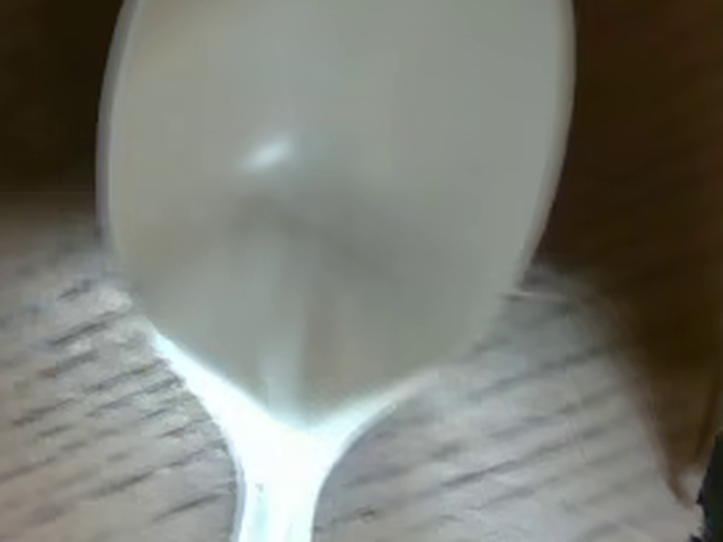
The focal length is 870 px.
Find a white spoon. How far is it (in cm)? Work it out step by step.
Position in the image: (338, 86)
Opposite edges: (104, 192), (551, 192)
Size in pixels = 551 − 104 = 447 px
True size ≈ 4.4 cm
Depth = focal length × true size / size in pixels = 870 × 4.4 / 447 = 8.6 cm
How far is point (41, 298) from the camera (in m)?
0.09
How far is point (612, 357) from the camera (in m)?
0.09
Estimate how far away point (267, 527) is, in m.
0.10
